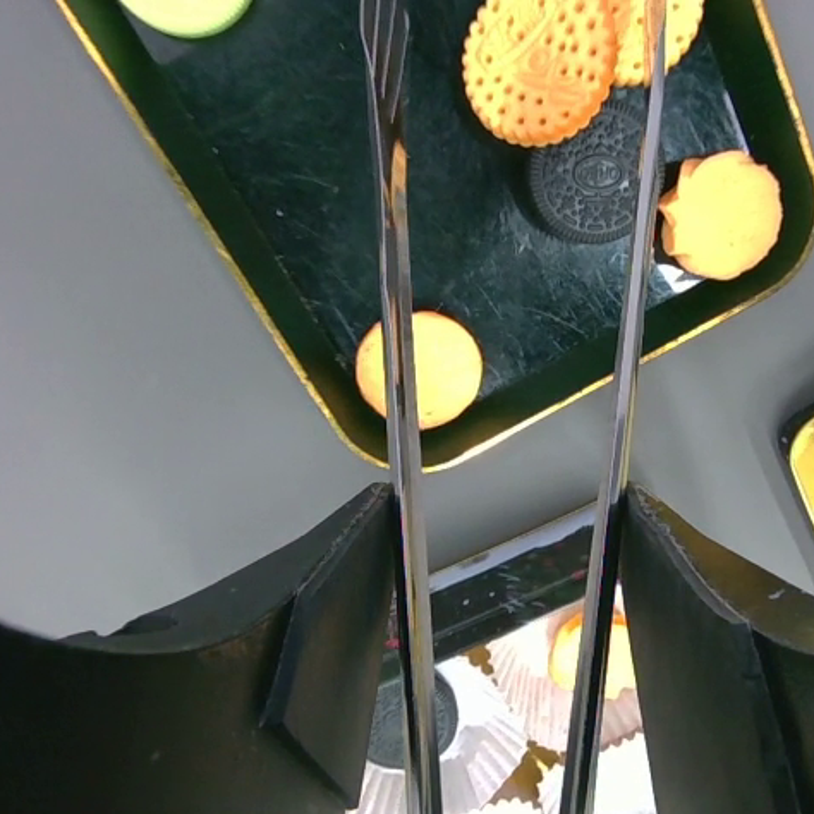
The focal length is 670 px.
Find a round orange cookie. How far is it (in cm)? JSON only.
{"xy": [536, 55], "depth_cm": 19.7}
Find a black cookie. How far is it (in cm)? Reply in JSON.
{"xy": [583, 179], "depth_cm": 21.8}
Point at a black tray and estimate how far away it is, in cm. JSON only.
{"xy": [249, 112], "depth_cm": 21.3}
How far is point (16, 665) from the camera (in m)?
0.04
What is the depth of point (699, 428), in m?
0.27
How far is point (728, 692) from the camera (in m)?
0.07
